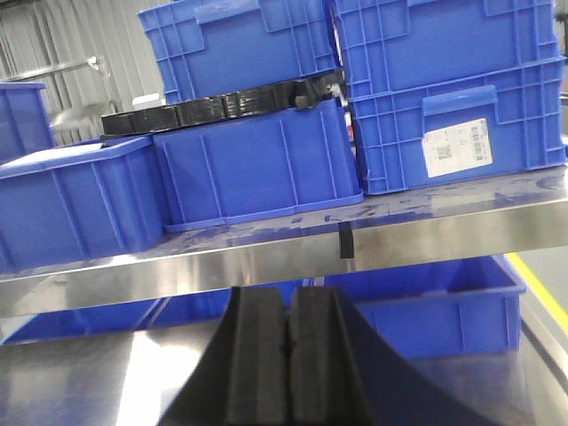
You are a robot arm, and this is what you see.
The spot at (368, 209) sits 0.657 m from the camera.
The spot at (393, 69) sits 0.652 m from the camera.
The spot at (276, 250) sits 0.593 m from the camera.
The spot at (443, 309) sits 0.883 m from the camera.
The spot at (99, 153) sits 0.619 m from the camera.
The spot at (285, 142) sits 0.677 m from the camera.
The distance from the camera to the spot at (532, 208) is 0.530 m.
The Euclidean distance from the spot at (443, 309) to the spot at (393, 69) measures 0.497 m.
